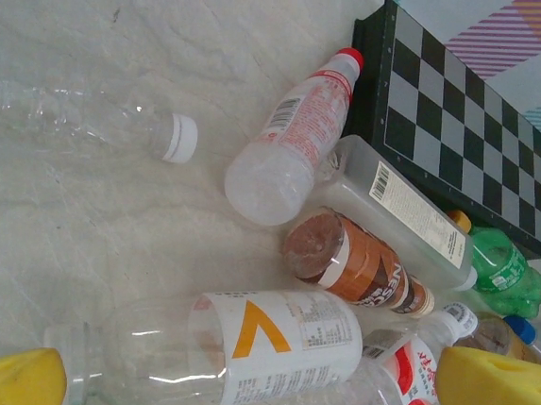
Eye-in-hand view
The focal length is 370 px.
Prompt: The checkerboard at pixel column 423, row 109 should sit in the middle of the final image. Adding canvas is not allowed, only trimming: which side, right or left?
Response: left

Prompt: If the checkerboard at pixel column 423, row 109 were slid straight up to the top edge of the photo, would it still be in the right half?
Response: yes

